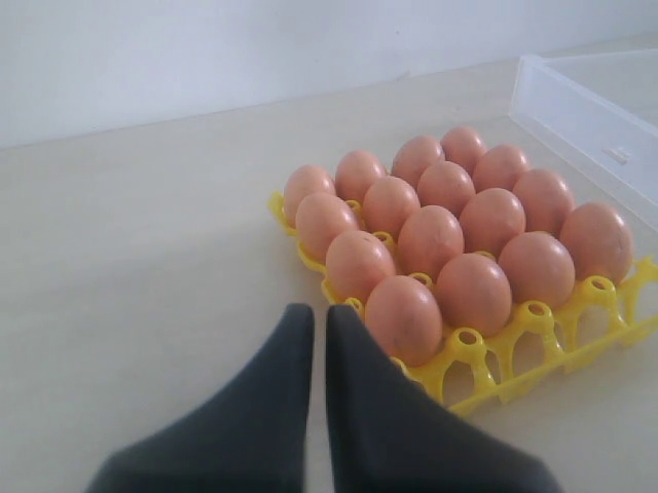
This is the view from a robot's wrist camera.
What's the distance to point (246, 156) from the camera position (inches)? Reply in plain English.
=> The z-distance from the camera to point (246, 156) is 17.7 inches.
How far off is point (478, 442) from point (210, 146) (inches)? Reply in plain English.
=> Measured in 3D, the distance from point (210, 146) to point (478, 442) is 17.3 inches.
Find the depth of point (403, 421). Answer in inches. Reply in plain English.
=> The camera sees point (403, 421) at a depth of 2.7 inches.
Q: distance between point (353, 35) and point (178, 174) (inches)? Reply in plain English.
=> From point (353, 35) to point (178, 174) it is 9.7 inches.
